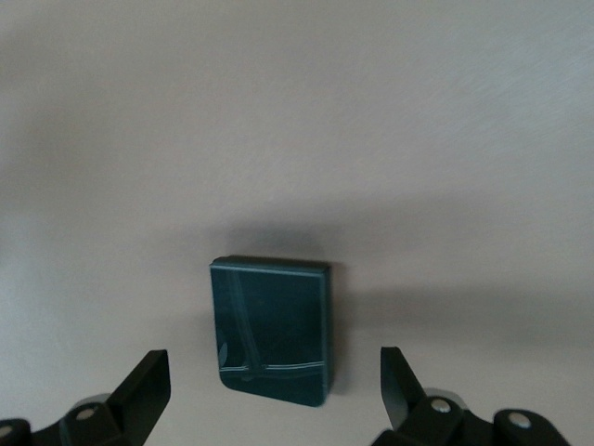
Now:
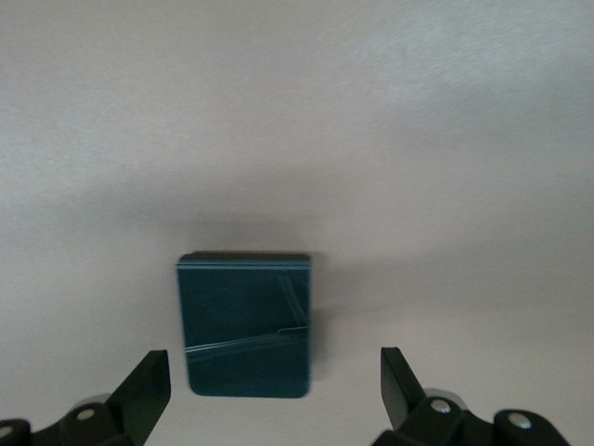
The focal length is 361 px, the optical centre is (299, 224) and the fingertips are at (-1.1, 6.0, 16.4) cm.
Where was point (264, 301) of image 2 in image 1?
[284, 304]
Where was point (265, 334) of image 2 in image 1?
[286, 336]
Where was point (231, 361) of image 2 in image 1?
[255, 360]
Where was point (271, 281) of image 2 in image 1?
[292, 285]
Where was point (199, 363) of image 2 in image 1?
[227, 358]
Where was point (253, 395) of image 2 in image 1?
[274, 396]
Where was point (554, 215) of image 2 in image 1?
out of view
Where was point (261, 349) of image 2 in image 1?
[281, 351]
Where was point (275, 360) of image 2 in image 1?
[293, 363]
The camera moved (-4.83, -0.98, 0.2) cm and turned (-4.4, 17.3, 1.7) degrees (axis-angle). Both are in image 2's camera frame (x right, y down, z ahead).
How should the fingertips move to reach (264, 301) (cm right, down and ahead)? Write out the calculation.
In image 1: (284, 304)
Lens distortion: small
With the camera's turn undone = (284, 304) rotated by (4.4, -17.3, -1.7) degrees = (173, 281)
Shift in x = 173 − 264 = -91 px
Pixels from centre = 173 − 299 = -126 px
Depth = (focal length × move right − pixels from centre × move ahead) / shift = (361 × (-4.83) − (-126) × 0.2) / (-91) = (-1743.63 − (-25.2)) / (-91) = -1718.43 / (-91) = 18.9 cm
Right of the camera = (x − centre x) × depth / focal length = (264 − 299) × 18.9 / 361 = -1.8 cm
Down from the camera = (y − centre y) × depth / focal length = (301 − 224) × 18.9 / 361 = 4.0 cm
Offset = (right, down, depth) − fingertips = (-1.8, 4.0, 18.9) − (-1.1, 6.0, 16.4) = (-0.7, -2.0, 2.5) cm
Would the fingertips close on that exact spot? no
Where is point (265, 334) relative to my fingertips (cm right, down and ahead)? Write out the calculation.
In image 1: (286, 336)
Lens distortion: small
With the camera's turn undone = (286, 336) rotated by (4.4, -17.3, -1.7) degrees = (177, 314)
Shift in x = 177 − 265 = -88 px
Pixels from centre = 177 − 299 = -122 px
Depth = (focal length × move right − pixels from centre × move ahead) / shift = (361 × (-4.83) − (-122) × 0.2) / (-88) = (-1743.63 − (-24.4)) / (-88) = -1719.23 / (-88) = 19.5 cm
Right of the camera = (x − centre x) × depth / focal length = (265 − 299) × 19.5 / 361 = -1.8 cm
Down from the camera = (y − centre y) × depth / focal length = (334 − 224) × 19.5 / 361 = 5.9 cm
Offset = (right, down, depth) − fingertips = (-1.8, 5.9, 19.5) − (-1.1, 6.0, 16.4) = (-0.7, -0.1, 3.1) cm
Would the fingertips close on that exact spot? no
